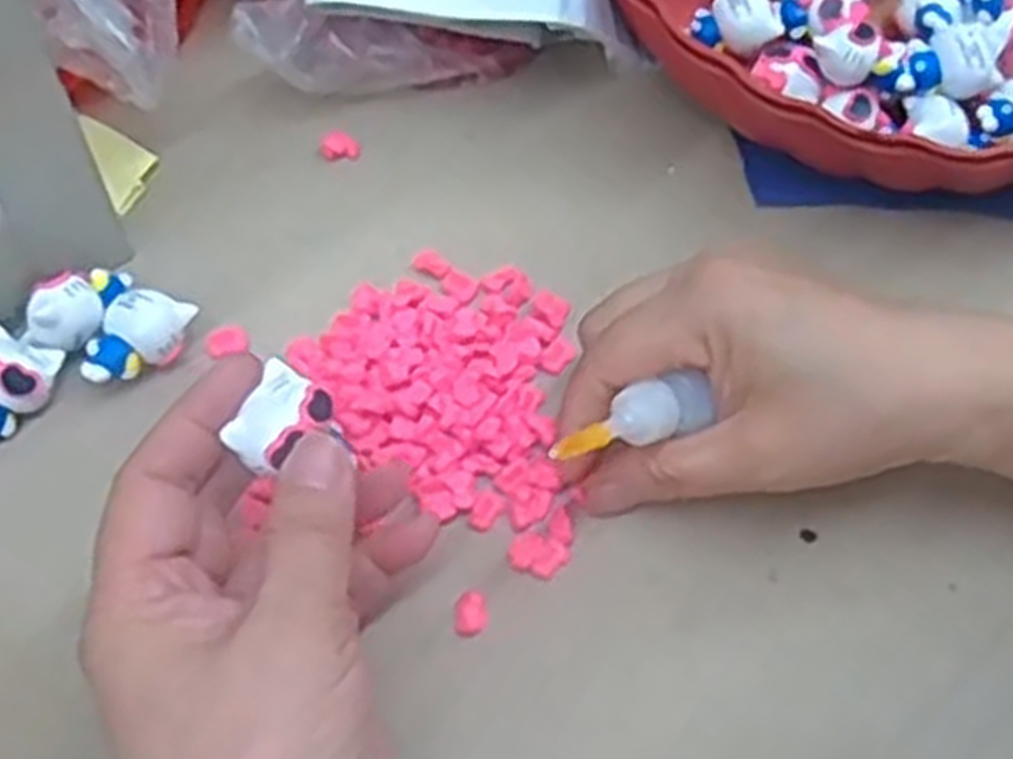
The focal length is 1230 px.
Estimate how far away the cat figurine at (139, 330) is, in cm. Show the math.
Endpoints: (145, 288), (103, 383)
Actual size ≈ 3.2 cm
Size in pixels = sqrt((145 - 103)^2 + (383 - 288)^2) = 104 px
Distance from the camera = focal length * actual size / size in pixels = 1230 * 3.2 / 104 = 37.8 cm
